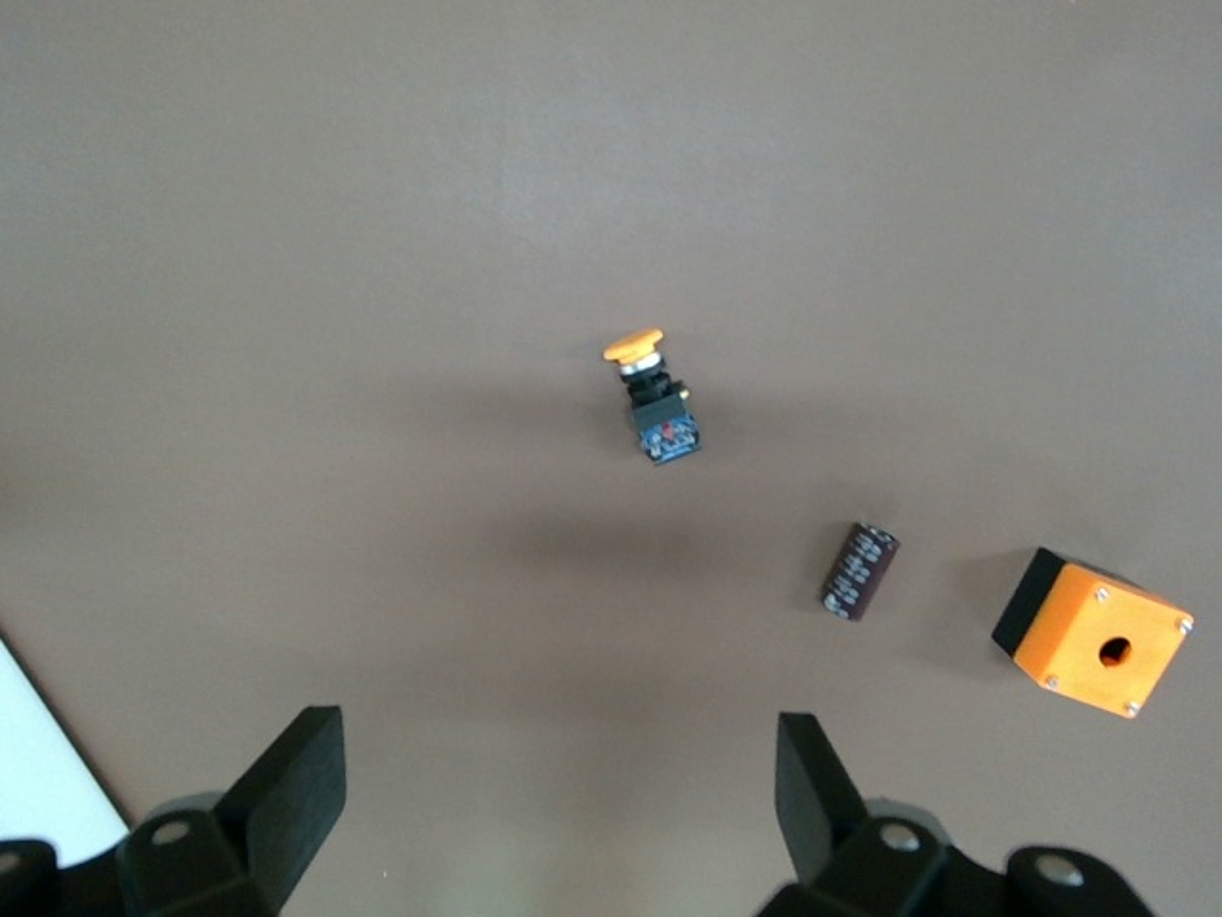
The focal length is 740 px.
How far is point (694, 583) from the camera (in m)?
0.518
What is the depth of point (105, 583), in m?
0.517
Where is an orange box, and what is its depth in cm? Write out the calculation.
Location: (1095, 635)
Endpoints: (1060, 694), (1117, 579)
Size in pixels = √((1117 - 1060)² + (694 - 579)²) = 128 px
Physical size ≈ 8.1 cm
Depth = focal length · physical size / size in pixels = 740 · 8.1 / 128 = 46.8 cm
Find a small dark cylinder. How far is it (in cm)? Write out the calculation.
Location: (862, 572)
Endpoints: (836, 613), (879, 528)
Size in pixels = √((879 - 836)² + (613 - 528)²) = 95 px
Physical size ≈ 6.4 cm
Depth = focal length · physical size / size in pixels = 740 · 6.4 / 95 = 49.9 cm
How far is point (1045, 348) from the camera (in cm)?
47.8
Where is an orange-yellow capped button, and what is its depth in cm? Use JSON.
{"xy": [655, 402], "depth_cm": 46.1}
